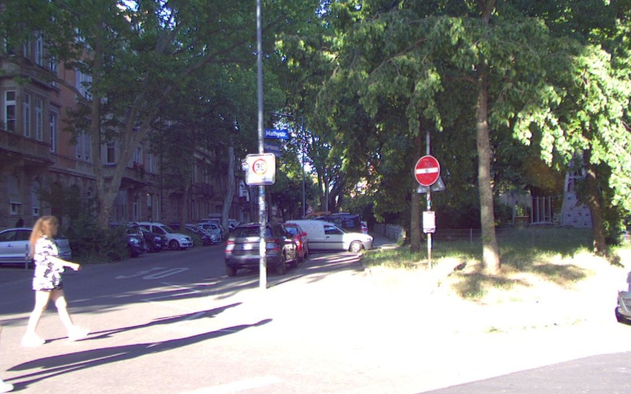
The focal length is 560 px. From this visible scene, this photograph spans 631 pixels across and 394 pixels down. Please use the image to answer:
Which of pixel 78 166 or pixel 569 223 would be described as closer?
pixel 569 223

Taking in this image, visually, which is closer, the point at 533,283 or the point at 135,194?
the point at 533,283

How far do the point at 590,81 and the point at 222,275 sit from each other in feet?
32.8

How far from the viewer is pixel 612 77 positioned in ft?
38.4

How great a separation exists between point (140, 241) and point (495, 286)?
17.6 metres

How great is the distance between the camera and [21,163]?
26500 mm

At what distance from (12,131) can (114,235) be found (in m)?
7.31

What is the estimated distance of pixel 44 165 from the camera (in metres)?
26.9

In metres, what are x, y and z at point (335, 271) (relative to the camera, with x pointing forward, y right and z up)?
(14.83, 0.47, -1.89)

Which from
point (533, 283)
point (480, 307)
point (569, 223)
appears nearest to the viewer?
point (480, 307)

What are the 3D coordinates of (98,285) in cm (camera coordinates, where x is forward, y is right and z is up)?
(1311, -534, -210)

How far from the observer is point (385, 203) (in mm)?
22035

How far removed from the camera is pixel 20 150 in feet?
80.0

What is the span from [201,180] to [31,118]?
37.6m

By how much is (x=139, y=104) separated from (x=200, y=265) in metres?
8.68

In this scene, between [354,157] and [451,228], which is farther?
[451,228]

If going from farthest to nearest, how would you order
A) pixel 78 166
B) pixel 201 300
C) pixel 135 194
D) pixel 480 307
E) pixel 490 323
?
1. pixel 135 194
2. pixel 78 166
3. pixel 201 300
4. pixel 480 307
5. pixel 490 323

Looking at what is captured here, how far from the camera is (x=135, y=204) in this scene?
44002 millimetres

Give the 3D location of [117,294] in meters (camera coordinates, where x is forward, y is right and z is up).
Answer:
(11.83, -4.38, -2.08)

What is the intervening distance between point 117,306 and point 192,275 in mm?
5699

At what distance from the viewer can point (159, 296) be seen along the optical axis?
1168 cm

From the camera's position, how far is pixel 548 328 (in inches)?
363

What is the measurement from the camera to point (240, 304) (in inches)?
424
